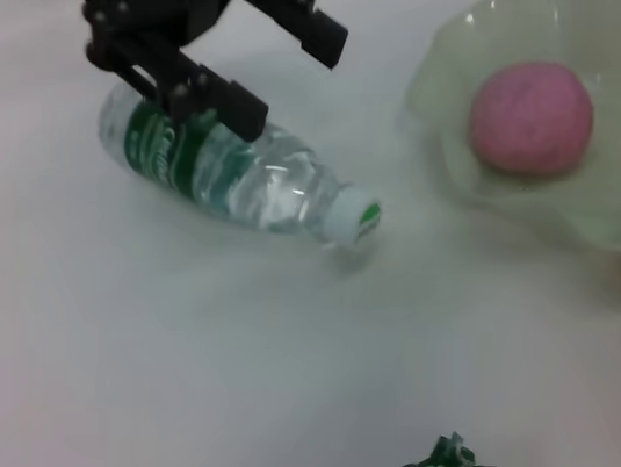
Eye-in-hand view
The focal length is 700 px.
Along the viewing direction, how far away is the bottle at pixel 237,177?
about 369 millimetres

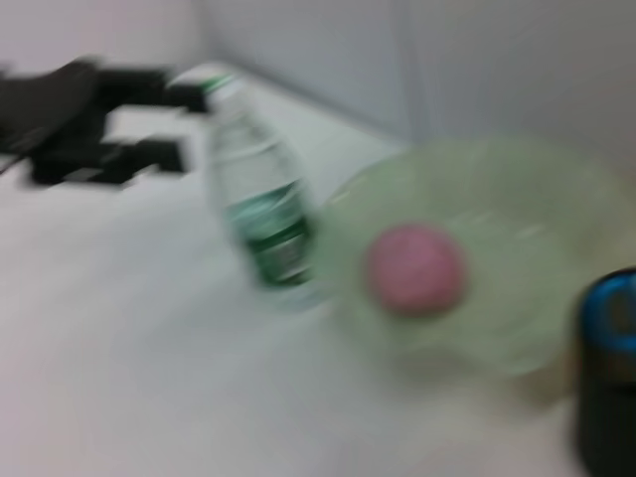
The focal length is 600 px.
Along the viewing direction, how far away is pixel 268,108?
about 668 millimetres

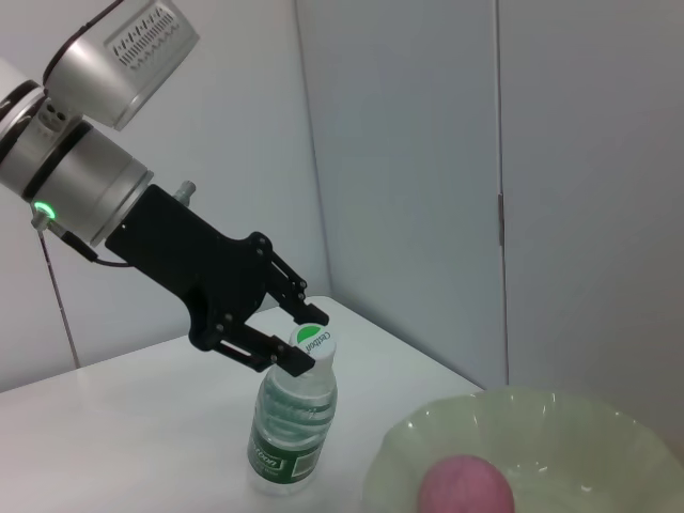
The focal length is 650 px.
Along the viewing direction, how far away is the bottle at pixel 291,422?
about 467 millimetres

